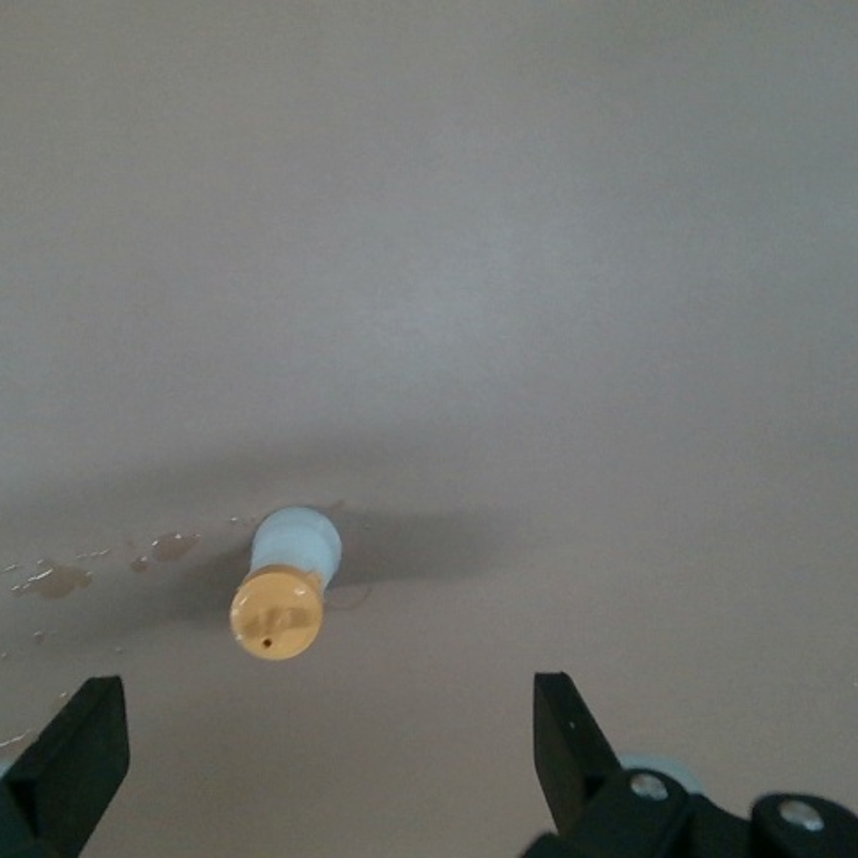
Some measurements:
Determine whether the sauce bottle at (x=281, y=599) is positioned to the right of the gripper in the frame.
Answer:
no
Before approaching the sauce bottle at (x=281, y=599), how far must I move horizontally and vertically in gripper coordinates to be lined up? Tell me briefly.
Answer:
Move 0.044 metres left and 0.068 metres down.
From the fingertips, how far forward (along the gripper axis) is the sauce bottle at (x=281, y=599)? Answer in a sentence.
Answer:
The forward offset of the sauce bottle at (x=281, y=599) from the gripper's fingertips along the approach axis is 0.240 metres.
